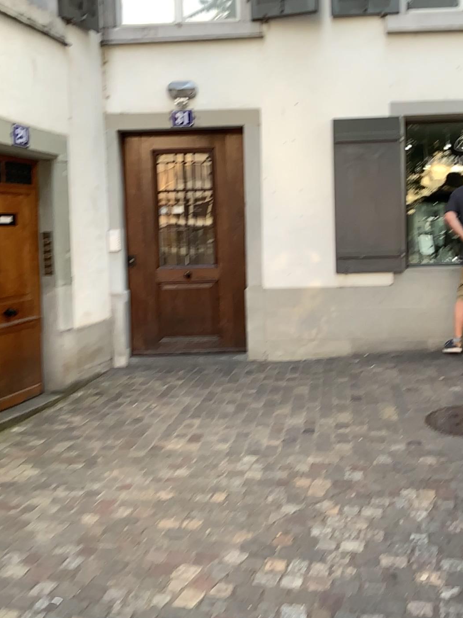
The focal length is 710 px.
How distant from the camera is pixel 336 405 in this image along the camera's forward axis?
498cm

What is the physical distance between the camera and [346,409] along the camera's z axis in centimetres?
489

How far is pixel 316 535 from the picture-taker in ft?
10.3

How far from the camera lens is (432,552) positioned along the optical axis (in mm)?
2942

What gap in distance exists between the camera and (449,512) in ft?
10.7

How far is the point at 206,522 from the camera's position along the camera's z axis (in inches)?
132

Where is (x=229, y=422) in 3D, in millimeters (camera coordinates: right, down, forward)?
(-8, 760, 4799)

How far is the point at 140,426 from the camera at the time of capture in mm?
4901

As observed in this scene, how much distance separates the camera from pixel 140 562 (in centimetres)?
303

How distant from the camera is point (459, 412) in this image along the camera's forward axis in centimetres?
458
